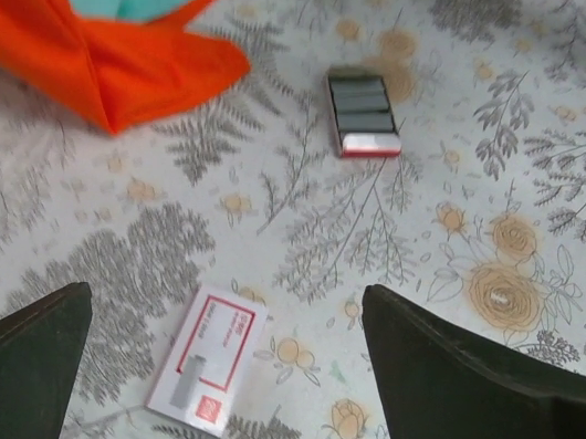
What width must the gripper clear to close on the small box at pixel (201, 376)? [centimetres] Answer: About 3.8 cm
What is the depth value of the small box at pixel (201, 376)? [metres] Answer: About 0.229 m
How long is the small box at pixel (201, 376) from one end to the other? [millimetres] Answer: About 67 mm
